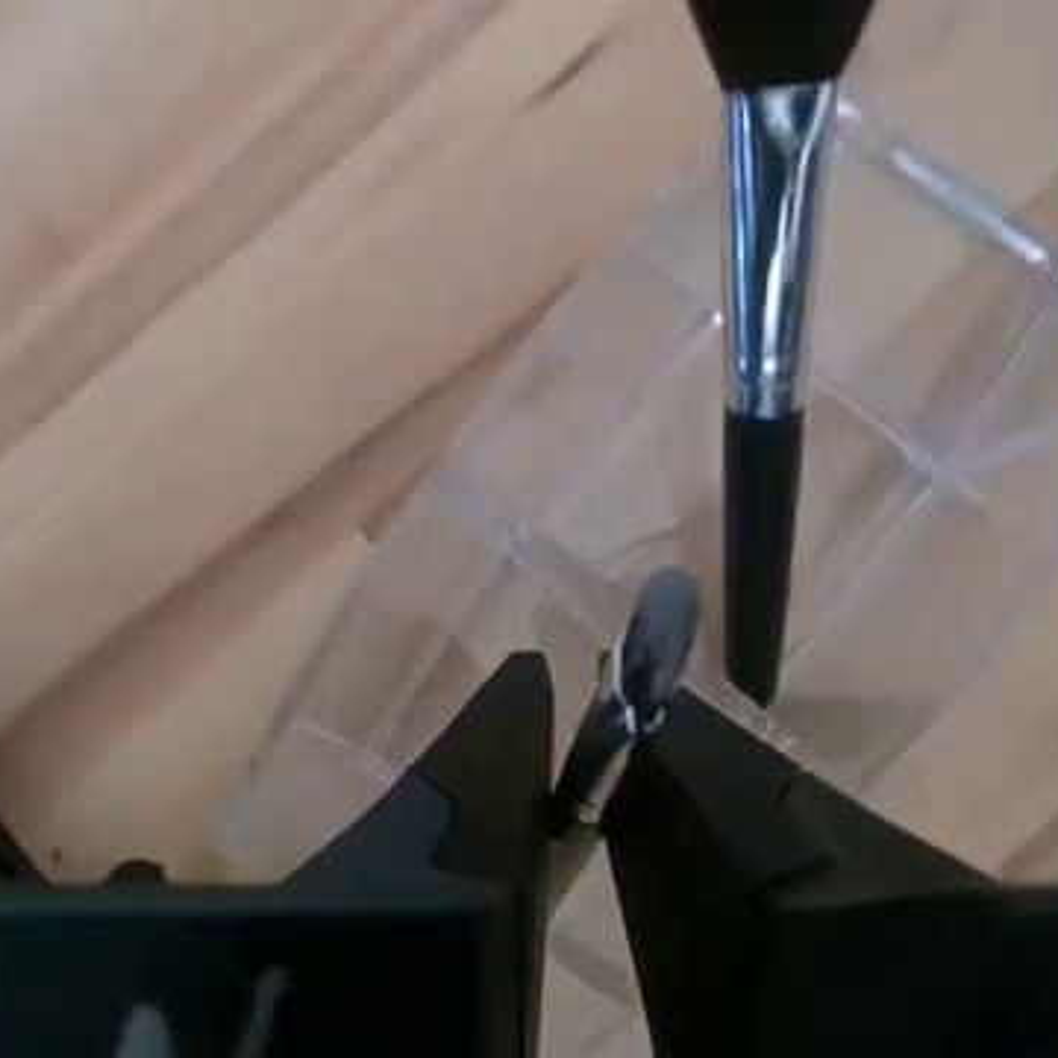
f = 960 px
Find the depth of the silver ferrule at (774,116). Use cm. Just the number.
9.1

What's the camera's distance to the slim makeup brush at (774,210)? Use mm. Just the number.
96

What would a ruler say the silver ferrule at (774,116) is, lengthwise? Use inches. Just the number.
1.4

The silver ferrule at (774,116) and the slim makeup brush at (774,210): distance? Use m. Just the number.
0.009

